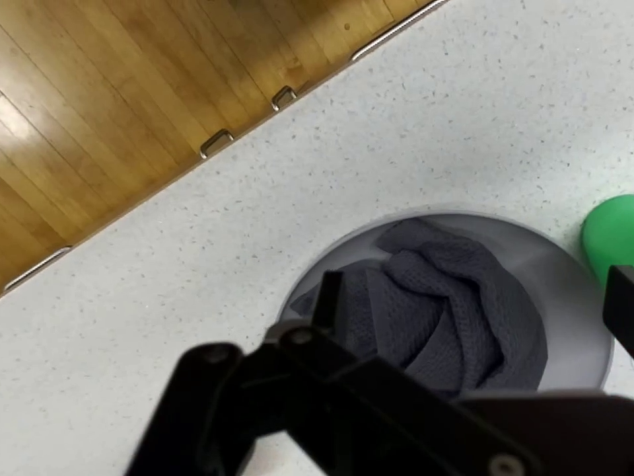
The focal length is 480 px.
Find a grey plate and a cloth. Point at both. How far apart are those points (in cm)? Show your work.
Grey plate: at (561, 286), depth ≈ 36.1 cm
Cloth: at (441, 315), depth ≈ 33.6 cm
Gap across the image ≈ 9.4 cm
Depth gap = 36.1 - 33.6 = 2.5 cm
Straight-line distance = √(gap across the image² + depth gap²) = √(9.4² + 2.5²) = 9.7 cm
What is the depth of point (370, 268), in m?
0.343
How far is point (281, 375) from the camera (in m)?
0.107
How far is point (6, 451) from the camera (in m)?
0.442
